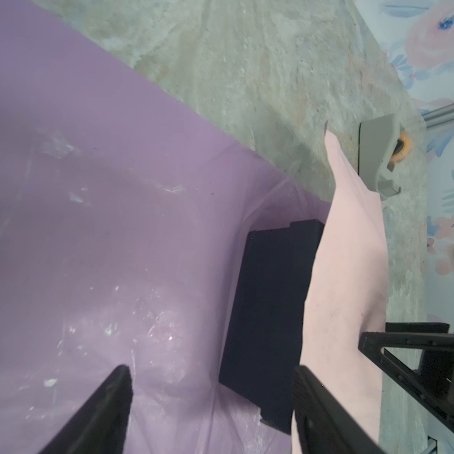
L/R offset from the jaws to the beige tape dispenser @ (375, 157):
0.248 m right.
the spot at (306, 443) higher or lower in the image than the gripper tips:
Lower.
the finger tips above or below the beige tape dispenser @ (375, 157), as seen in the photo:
Below.
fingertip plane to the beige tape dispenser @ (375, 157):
0.325 m.
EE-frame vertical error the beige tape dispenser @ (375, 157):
0.010 m up.
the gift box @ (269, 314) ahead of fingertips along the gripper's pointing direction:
0.085 m.
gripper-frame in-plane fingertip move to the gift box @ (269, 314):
0.044 m right; 0.051 m down.
